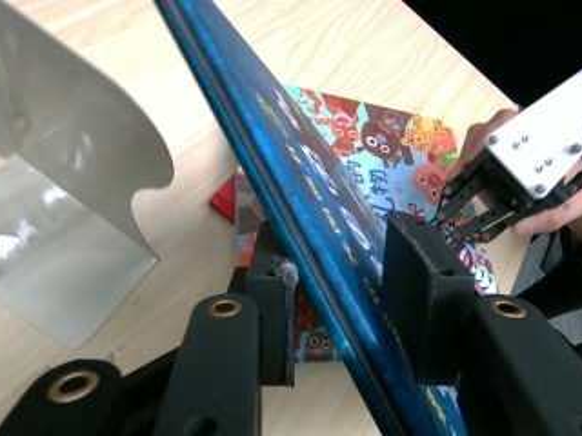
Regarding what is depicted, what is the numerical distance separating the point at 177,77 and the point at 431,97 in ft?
1.072

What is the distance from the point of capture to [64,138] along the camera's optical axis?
0.788 ft

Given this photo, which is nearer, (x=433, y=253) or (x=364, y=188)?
(x=433, y=253)

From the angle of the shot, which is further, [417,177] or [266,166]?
[417,177]

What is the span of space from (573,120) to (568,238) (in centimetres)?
33.4

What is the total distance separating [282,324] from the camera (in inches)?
3.13

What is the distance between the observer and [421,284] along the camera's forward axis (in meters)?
0.077

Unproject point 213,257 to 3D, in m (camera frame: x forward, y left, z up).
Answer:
(0.332, 0.064, -0.033)

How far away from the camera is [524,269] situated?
143.8cm

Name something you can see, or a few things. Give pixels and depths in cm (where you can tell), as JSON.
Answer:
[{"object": "grey metal bookend", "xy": [59, 182], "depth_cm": 30.3}, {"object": "book", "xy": [322, 198]}]

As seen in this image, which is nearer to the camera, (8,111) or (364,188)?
(8,111)

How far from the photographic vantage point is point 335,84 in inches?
18.39

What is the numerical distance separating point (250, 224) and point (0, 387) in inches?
7.50

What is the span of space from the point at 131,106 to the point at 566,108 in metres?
0.258

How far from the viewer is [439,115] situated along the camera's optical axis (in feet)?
1.670

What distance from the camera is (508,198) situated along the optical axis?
30.0cm

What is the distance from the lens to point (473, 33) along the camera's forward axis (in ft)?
2.478

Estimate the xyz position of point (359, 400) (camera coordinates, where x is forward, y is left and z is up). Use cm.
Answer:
(32.3, -5.7, -15.1)
